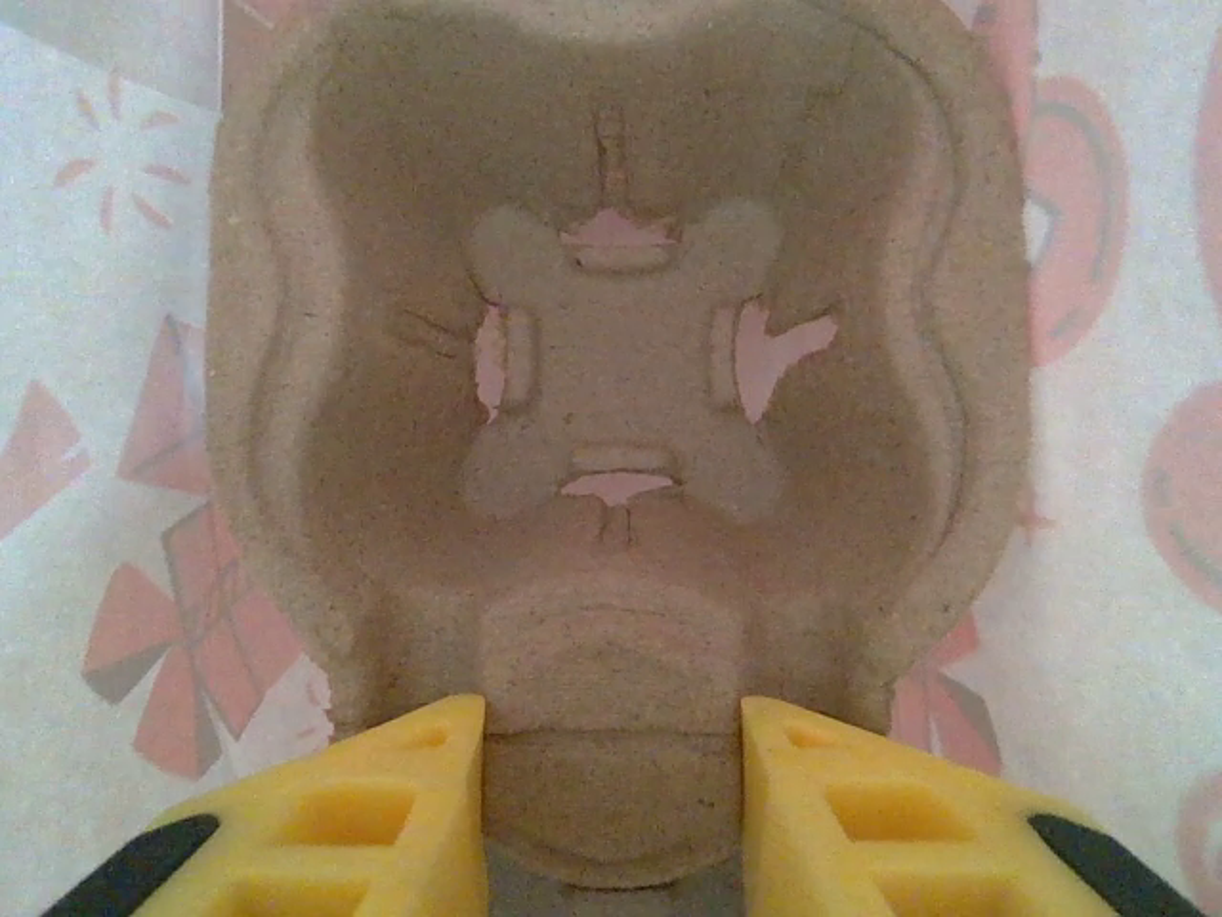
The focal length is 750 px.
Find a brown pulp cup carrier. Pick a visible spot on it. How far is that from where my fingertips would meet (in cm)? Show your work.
Where the fingertips would meet: pixel (621, 733), depth ≈ 9.3 cm
Brown pulp cup carrier: pixel (617, 172), depth ≈ 12.4 cm
Forward = object depth − fingertip depth = 12.4 − 9.3 = 3.1 cm
Right of the fingertips ≈ -0.1 cm
Down from the fingertips ≈ -8.2 cm
Distance = √(forward² + right² + down²) = √(3.1² + (-0.1)² + (-8.2)²) = 8.8 cm
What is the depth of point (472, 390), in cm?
13.1
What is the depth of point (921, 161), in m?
0.093
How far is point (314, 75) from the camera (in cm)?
9.8
